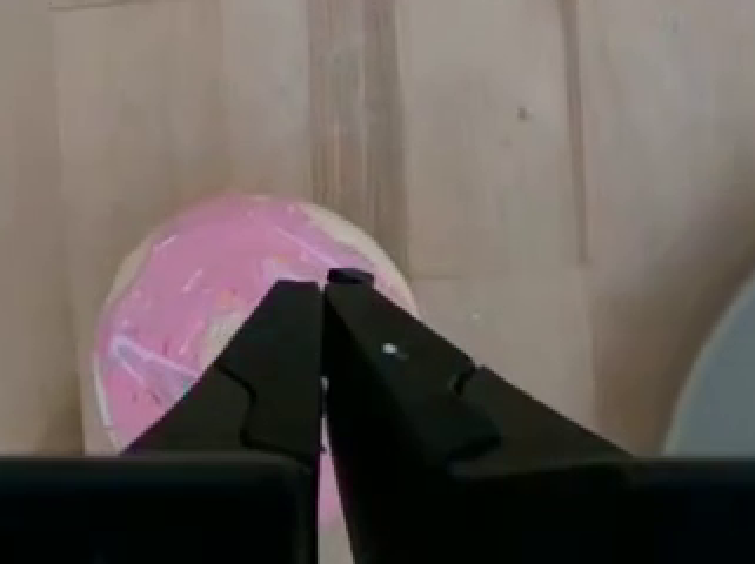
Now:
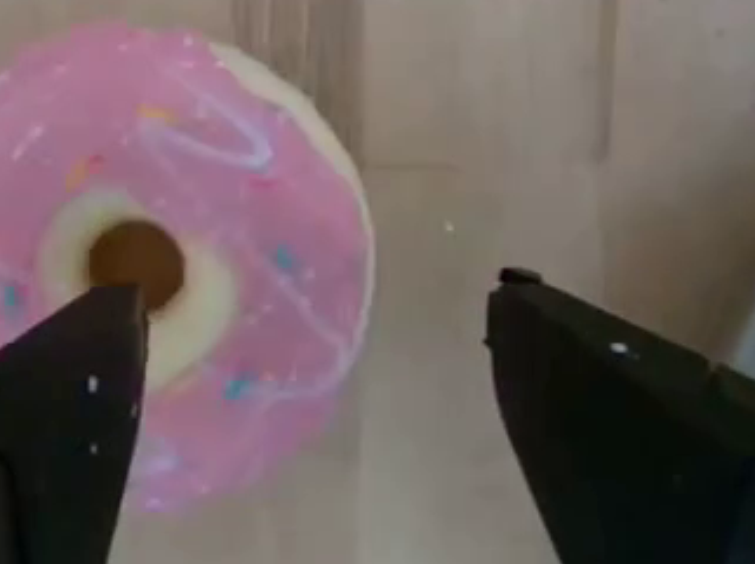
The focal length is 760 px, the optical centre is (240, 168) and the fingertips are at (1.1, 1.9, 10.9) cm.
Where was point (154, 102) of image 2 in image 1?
[272, 250]
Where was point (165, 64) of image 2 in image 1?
[273, 222]
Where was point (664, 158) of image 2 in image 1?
[627, 260]
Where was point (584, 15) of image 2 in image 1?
[560, 161]
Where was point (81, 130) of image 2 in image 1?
[226, 270]
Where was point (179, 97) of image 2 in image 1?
[288, 245]
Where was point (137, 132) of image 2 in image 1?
[262, 271]
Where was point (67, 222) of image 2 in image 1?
[218, 333]
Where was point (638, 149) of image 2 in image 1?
[609, 254]
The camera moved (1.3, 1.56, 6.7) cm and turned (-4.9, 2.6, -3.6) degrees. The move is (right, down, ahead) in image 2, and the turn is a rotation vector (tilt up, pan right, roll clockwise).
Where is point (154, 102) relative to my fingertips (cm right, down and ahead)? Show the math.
In image 1: (272, 250)
Lens distortion: small
Corrected for the turn = (272, 250) rotated by (4.9, -2.6, 3.6) degrees = (234, 185)
Disparity in y = 185 − 102 = 83 px
Pixels from centre = 185 − 168 = 17 px
Depth = (focal length × move down − pixels from centre × move ahead) / disparity = (760 × 1.56 − 17 × 6.7) / 83 = (1185.6 − 113.9) / 83 = 1071.7 / 83 = 12.9 cm
Right of the camera = (x − centre x) × depth / focal length = (154 − 240) × 12.9 / 760 = -1.5 cm
Down from the camera = (y − centre y) × depth / focal length = (102 − 168) × 12.9 / 760 = -1.1 cm
Offset = (right, down, depth) − fingertips = (-1.5, -1.1, 12.9) − (1.1, 1.9, 10.9) = (-2.6, -3.0, 2.0) cm
Would the fingertips close on that exact spot? no
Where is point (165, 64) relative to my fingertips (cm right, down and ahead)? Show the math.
In image 1: (273, 222)
Lens distortion: small
Corrected for the turn = (273, 222) rotated by (4.9, -2.6, 3.6) degrees = (237, 158)
Disparity in y = 158 − 64 = 94 px
Pixels from centre = 158 − 168 = -10 px
Depth = (focal length × move down − pixels from centre × move ahead) / disparity = (760 × 1.56 − (-10) × 6.7) / 94 = (1185.6 − (-67)) / 94 = 1252.6 / 94 = 13.3 cm
Right of the camera = (x − centre x) × depth / focal length = (165 − 240) × 13.3 / 760 = -1.3 cm
Down from the camera = (y − centre y) × depth / focal length = (64 − 168) × 13.3 / 760 = -1.8 cm
Offset = (right, down, depth) − fingertips = (-1.3, -1.8, 13.3) − (1.1, 1.9, 10.9) = (-2.4, -3.7, 2.4) cm
Would the fingertips close on that exact spot? no
